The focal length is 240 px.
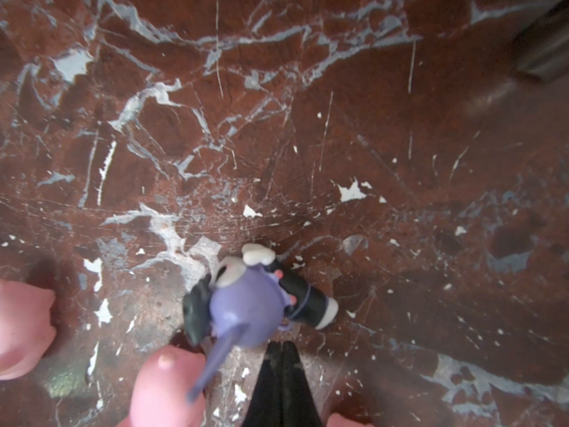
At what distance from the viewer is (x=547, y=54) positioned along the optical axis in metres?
0.106

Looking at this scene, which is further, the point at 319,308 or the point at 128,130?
the point at 128,130

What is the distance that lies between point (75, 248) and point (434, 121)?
0.191m

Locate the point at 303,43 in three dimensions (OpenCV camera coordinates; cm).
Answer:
(0.9, -7.6, 11.6)

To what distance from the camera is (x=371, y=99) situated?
0.376 ft

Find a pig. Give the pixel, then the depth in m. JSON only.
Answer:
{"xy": [167, 384], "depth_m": 0.100}

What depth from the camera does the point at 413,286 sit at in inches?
4.54

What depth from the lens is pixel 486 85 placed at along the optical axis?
11.1cm

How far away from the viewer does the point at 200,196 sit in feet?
0.397

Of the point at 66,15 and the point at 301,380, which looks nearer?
the point at 301,380

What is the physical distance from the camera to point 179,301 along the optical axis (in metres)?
0.123

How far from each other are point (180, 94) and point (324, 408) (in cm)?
16.4

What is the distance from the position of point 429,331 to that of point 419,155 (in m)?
0.078

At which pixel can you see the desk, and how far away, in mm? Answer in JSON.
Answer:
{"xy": [426, 147], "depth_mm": 114}

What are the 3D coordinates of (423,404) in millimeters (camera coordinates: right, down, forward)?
(66, 86, 116)

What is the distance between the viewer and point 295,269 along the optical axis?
0.389 ft

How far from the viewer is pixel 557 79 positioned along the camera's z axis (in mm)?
109

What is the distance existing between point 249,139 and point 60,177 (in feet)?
0.343

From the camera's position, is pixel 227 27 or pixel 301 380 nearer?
pixel 301 380

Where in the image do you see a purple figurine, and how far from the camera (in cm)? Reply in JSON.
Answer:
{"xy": [246, 307], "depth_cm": 8.7}
